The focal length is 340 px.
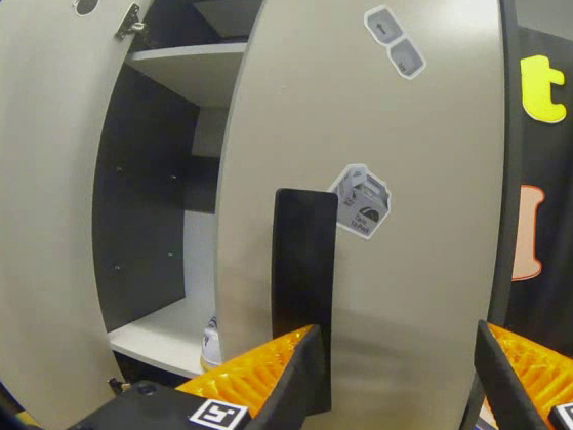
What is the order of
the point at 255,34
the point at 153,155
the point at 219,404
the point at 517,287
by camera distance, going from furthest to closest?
the point at 517,287 → the point at 153,155 → the point at 255,34 → the point at 219,404

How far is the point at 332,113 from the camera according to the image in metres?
0.239

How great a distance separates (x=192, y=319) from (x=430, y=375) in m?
0.414

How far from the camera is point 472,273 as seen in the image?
26.5 cm

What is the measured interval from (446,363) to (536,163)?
82.7 centimetres

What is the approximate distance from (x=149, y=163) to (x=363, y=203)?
1.298 feet

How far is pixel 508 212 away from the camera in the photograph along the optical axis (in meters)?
0.259

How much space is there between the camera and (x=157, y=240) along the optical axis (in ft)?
1.814

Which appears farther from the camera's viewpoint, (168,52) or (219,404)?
(168,52)

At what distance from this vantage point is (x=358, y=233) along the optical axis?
253 millimetres

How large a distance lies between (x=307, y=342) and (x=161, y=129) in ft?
1.607

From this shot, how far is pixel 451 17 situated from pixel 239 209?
28.3 centimetres

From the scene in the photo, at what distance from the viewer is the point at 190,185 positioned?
627 millimetres

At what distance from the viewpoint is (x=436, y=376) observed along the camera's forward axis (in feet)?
0.890

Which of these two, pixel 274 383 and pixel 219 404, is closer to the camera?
pixel 219 404

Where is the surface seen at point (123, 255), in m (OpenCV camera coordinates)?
(-0.260, 0.071, 0.463)

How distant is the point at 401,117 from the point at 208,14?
47.5cm

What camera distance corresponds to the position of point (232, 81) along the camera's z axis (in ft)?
1.505

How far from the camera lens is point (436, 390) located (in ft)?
0.895

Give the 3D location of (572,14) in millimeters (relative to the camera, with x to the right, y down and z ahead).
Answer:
(1005, -894, 659)

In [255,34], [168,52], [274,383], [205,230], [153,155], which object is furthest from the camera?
[205,230]

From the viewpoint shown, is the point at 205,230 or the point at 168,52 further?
the point at 205,230

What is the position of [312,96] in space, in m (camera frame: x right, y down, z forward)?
(0.015, -0.101, 0.236)
